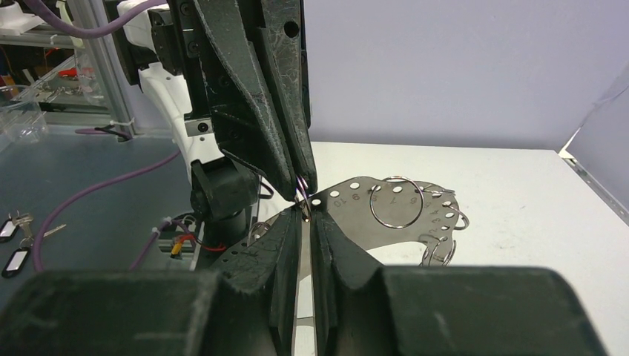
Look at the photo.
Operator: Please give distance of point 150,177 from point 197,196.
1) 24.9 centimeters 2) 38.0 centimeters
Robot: 1) 24.9 centimeters
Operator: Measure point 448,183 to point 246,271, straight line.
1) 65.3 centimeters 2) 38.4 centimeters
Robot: 1) 65.3 centimeters
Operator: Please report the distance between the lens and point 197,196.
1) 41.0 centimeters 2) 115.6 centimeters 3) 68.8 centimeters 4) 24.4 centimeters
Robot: 1) 41.0 centimeters
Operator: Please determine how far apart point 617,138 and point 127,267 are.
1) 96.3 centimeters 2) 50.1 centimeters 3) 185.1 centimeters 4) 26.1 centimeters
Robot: 1) 96.3 centimeters
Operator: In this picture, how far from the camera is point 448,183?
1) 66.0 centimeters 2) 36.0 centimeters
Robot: 1) 66.0 centimeters
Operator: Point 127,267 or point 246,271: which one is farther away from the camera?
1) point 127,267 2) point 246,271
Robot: 1) point 127,267
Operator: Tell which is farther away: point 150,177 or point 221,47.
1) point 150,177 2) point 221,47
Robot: 1) point 150,177
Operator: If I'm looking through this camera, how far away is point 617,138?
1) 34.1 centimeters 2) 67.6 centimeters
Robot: 2) 67.6 centimeters
